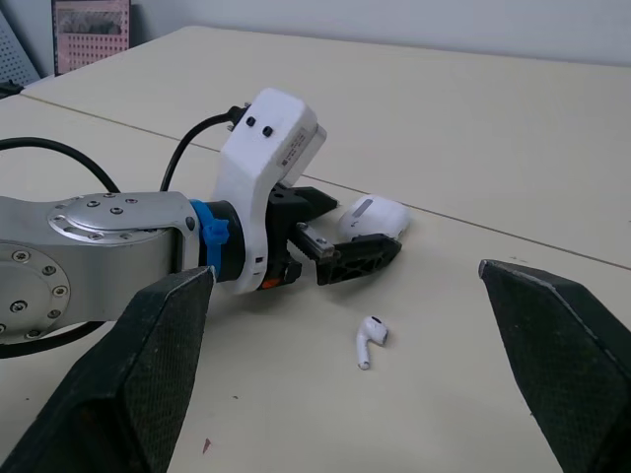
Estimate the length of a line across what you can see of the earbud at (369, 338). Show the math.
Real span ≈ 2.8 cm
Edges: (357, 364), (379, 320)
Span in the image = √((379 − 357)² + (364 − 320)²) = 49 px
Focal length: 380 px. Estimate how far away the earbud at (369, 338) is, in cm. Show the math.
Distance = focal length × real span ÷ span in the image = 380 × 2.8 ÷ 49 = 21.7 cm
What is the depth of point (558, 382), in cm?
7.2
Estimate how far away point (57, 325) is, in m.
0.172
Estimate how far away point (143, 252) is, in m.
0.173
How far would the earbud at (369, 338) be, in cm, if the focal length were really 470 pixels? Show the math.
Distance = focal length × real span ÷ span in the image = 470 × 2.8 ÷ 49 = 26.9 cm
